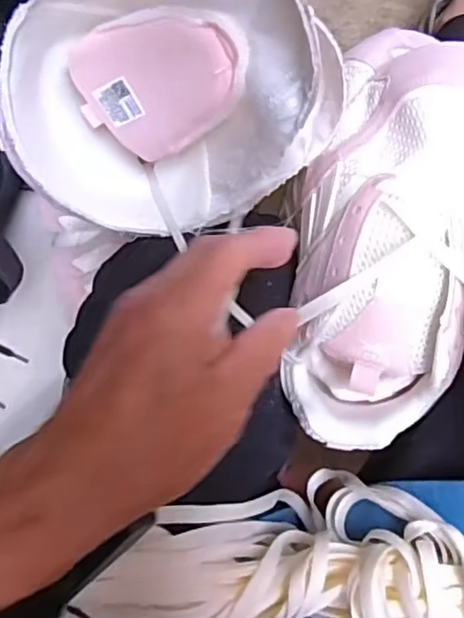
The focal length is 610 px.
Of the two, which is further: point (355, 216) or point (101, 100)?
point (101, 100)

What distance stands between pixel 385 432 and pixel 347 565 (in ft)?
0.229

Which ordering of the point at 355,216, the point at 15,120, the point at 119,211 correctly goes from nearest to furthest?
the point at 355,216
the point at 15,120
the point at 119,211

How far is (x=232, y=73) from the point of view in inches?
12.06

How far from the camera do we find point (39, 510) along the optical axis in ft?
0.736

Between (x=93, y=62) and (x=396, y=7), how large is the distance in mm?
478

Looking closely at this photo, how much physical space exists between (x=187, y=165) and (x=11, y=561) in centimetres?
24.0

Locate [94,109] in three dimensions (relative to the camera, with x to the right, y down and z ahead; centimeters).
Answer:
(-8.4, -12.4, 37.4)

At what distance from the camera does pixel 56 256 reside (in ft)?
2.131

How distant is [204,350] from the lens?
24.3cm

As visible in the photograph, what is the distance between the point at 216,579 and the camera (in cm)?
34.7

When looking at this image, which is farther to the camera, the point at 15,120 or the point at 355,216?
the point at 15,120

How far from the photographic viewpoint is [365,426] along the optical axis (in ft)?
1.167

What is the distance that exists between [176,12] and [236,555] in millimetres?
290

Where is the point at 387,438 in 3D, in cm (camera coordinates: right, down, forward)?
(8.9, 7.1, 35.6)

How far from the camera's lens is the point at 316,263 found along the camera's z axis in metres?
0.333

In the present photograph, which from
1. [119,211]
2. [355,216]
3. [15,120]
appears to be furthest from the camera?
[119,211]

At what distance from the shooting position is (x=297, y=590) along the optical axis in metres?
0.340

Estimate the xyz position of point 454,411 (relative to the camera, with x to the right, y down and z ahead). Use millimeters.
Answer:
(125, 56, 345)

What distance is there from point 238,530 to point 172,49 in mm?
266

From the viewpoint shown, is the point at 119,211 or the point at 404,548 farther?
the point at 119,211

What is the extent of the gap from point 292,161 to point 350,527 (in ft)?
0.720

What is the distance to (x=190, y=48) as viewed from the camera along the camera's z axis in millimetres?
307
